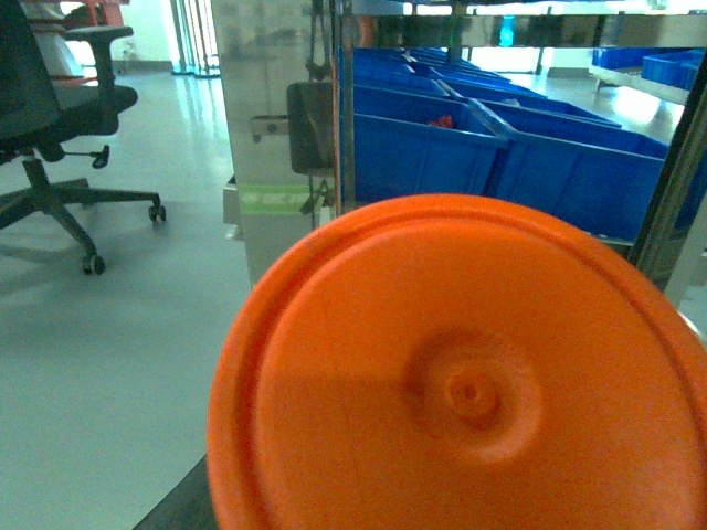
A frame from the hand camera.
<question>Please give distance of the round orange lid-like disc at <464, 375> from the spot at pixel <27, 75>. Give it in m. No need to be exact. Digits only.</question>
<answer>1.37</answer>
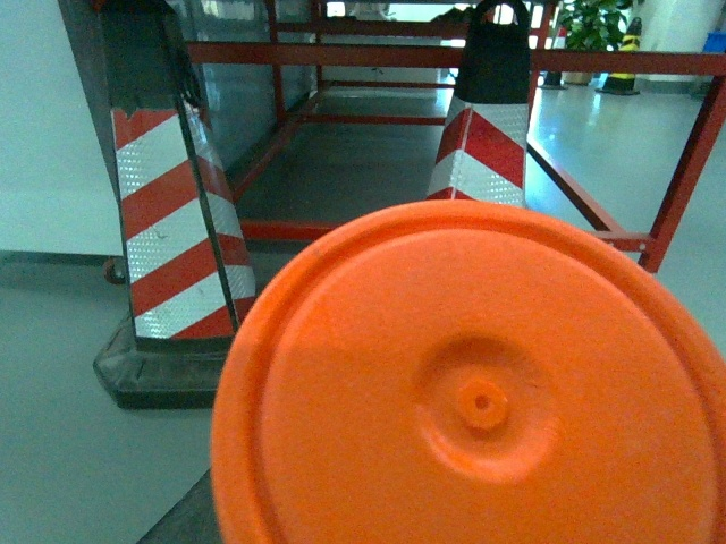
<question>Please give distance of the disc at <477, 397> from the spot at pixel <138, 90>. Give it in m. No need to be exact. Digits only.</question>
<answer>0.71</answer>
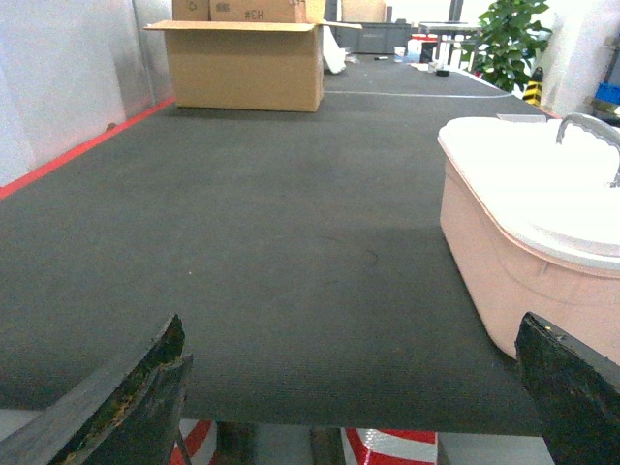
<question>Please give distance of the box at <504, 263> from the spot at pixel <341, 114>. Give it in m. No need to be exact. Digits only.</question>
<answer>0.98</answer>
